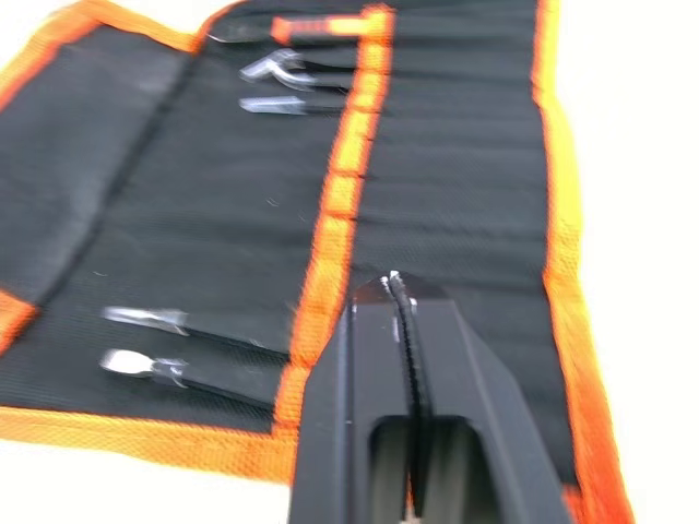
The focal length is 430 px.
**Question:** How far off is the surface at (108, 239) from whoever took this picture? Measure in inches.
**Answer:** The depth is 6 in.

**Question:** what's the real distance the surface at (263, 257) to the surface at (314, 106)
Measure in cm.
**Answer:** Looks like 7 cm.

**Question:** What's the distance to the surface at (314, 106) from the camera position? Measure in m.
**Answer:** Around 0.17 m.

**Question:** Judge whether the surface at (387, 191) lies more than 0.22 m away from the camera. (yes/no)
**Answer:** no

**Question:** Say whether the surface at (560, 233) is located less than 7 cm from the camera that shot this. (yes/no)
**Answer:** no

